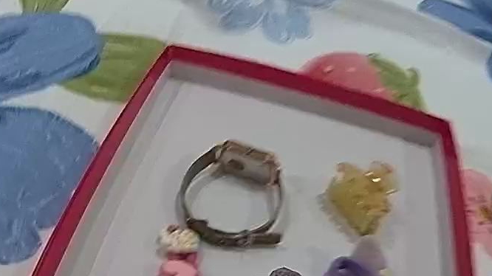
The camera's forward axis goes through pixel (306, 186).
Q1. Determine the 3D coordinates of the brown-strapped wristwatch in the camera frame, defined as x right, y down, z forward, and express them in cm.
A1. -2.9, -1.1, 26.3

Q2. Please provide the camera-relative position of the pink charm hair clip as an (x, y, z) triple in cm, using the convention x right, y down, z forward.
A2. -5.5, 3.3, 22.5

